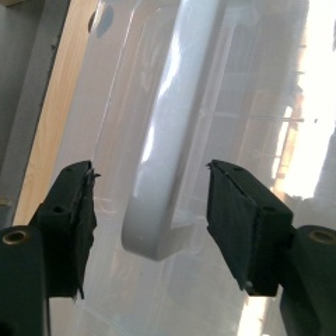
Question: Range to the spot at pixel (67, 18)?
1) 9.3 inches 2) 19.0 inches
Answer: 2)

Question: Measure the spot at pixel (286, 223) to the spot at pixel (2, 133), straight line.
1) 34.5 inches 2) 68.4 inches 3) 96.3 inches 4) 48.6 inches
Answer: 2)

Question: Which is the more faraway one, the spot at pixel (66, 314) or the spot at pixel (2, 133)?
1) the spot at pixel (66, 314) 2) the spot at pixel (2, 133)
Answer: 2)

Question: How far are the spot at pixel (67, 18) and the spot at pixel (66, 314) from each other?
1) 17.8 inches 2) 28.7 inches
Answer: 1)

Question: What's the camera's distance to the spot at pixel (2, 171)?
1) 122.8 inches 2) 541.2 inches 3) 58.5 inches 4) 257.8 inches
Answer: 3)

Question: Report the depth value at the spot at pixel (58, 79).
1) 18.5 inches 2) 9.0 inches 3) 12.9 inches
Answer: 1)

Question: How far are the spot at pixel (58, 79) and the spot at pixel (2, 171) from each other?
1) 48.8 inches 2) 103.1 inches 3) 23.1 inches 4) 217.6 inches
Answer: 1)

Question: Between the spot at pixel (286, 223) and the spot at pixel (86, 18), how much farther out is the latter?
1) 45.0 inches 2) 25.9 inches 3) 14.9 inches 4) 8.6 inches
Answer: 3)

